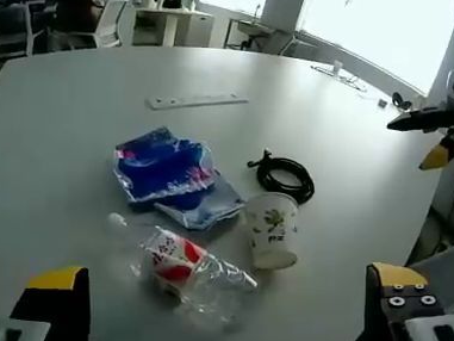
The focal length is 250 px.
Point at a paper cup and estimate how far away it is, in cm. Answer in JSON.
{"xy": [269, 212], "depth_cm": 29.3}
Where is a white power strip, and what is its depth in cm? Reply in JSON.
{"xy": [157, 103], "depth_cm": 57.6}
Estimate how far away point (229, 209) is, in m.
0.341
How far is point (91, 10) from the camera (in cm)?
179.5
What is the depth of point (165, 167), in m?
0.353
